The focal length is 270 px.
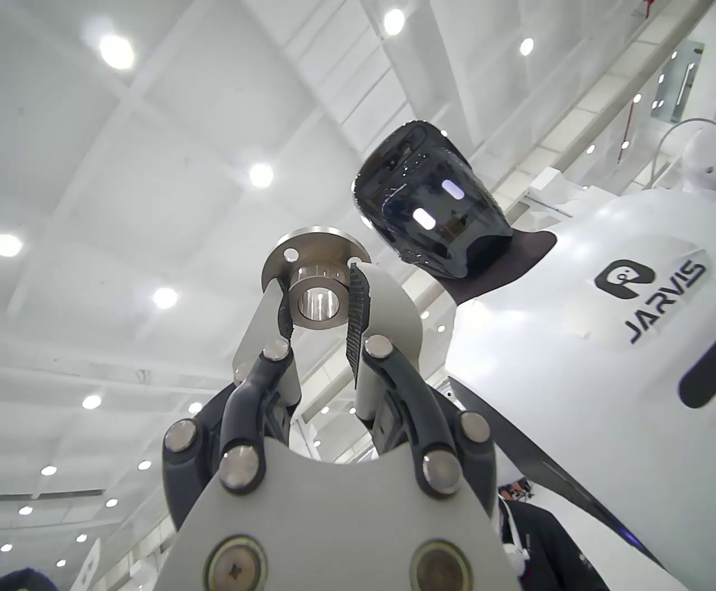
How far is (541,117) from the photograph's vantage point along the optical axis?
14.264 feet

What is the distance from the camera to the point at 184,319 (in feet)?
13.239

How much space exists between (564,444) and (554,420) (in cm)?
1.7

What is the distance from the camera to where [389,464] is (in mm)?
59

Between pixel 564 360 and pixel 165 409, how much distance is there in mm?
5899

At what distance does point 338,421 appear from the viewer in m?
6.036

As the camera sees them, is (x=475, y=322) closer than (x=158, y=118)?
Yes

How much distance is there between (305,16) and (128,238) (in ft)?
10.440

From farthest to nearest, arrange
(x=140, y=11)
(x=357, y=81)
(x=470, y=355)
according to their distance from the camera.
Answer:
(x=357, y=81), (x=140, y=11), (x=470, y=355)

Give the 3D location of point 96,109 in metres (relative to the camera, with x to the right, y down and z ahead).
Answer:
(-2.331, -1.701, 2.414)

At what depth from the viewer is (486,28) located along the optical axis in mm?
3209

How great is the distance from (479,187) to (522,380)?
0.826 ft

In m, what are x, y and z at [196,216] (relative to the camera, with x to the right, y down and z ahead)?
(-1.832, -0.885, 3.378)

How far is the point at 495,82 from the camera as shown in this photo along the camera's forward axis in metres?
3.702

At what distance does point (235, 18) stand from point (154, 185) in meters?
1.931

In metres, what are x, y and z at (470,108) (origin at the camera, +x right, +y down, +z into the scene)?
(1.952, -2.687, 3.831)

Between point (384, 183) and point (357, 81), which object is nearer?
point (384, 183)

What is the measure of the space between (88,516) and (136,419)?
9.462ft

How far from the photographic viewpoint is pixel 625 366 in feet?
0.526

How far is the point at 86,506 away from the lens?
483.6 centimetres

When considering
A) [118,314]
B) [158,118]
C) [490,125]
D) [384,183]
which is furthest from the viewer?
[490,125]

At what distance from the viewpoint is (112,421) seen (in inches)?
169.57
